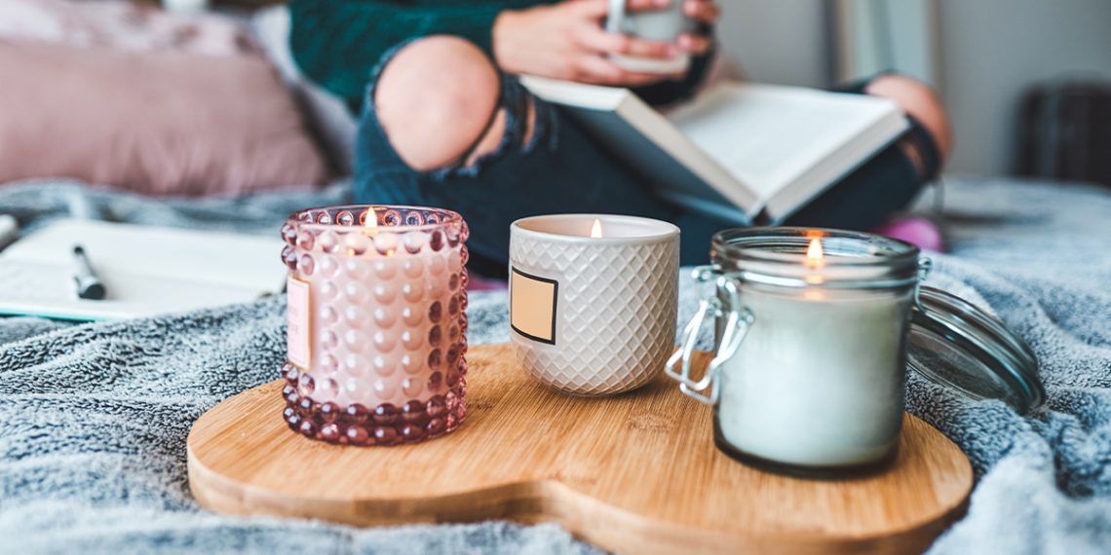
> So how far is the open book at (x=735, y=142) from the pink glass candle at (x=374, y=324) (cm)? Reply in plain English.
Measured in 3D, the distance from the open book at (x=735, y=142) to the pink glass candle at (x=374, y=324) is 56.8 cm.
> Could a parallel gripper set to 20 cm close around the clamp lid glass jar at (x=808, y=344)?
yes
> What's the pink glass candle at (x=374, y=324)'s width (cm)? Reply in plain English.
The pink glass candle at (x=374, y=324) is roughly 7.5 cm across.
